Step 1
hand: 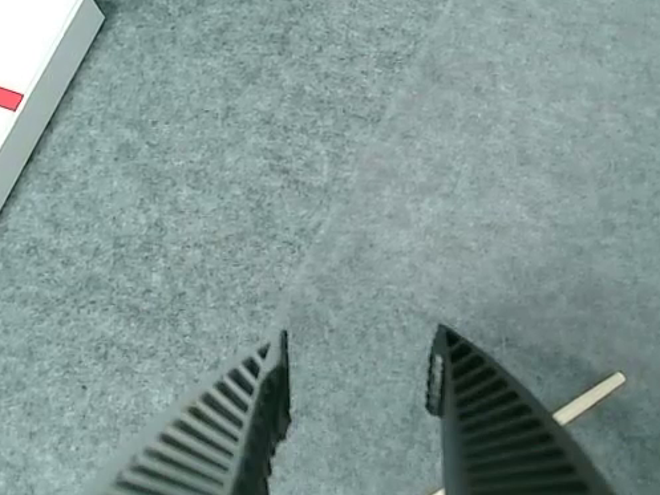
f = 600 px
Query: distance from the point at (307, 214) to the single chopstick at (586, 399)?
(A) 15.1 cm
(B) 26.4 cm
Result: (A) 15.1 cm
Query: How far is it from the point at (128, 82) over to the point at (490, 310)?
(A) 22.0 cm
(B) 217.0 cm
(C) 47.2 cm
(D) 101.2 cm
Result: (A) 22.0 cm
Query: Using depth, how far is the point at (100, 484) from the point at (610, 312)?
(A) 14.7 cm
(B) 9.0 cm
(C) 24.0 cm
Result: (C) 24.0 cm
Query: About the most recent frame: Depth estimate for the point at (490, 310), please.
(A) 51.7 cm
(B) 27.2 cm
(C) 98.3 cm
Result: (B) 27.2 cm
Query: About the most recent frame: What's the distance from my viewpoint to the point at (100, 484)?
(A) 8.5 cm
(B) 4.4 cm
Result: (A) 8.5 cm
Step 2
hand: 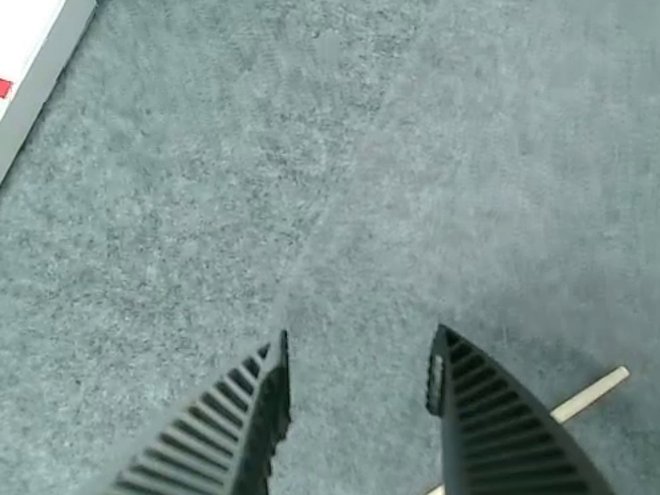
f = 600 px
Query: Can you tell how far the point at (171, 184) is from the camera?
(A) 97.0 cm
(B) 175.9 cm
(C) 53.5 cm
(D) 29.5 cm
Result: (D) 29.5 cm
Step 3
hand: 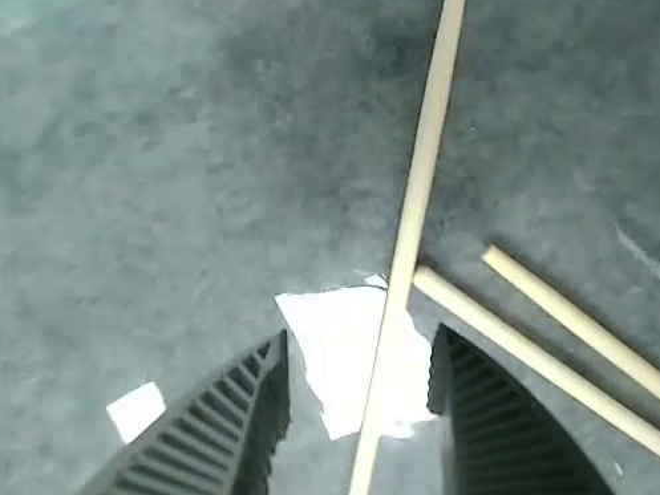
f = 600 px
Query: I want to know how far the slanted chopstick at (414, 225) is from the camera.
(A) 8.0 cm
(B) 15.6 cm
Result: (B) 15.6 cm
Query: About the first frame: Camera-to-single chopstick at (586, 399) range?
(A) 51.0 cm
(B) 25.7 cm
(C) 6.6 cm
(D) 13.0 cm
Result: (B) 25.7 cm
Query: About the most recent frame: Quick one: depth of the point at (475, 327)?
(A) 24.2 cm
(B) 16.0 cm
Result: (B) 16.0 cm
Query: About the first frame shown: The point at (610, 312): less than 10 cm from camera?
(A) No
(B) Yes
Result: (A) No
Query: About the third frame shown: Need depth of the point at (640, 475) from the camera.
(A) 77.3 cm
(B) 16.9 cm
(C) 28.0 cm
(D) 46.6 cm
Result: (B) 16.9 cm
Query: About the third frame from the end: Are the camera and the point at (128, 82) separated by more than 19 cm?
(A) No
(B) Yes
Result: (B) Yes
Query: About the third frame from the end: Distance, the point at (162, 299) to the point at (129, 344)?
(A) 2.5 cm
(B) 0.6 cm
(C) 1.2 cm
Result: (A) 2.5 cm
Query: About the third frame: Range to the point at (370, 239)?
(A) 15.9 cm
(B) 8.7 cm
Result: (A) 15.9 cm
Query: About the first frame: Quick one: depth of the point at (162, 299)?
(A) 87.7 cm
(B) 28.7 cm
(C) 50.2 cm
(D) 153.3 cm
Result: (B) 28.7 cm
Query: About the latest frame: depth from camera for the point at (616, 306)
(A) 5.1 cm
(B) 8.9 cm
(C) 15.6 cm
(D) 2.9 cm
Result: (C) 15.6 cm
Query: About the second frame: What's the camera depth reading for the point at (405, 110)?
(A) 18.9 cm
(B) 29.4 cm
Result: (B) 29.4 cm
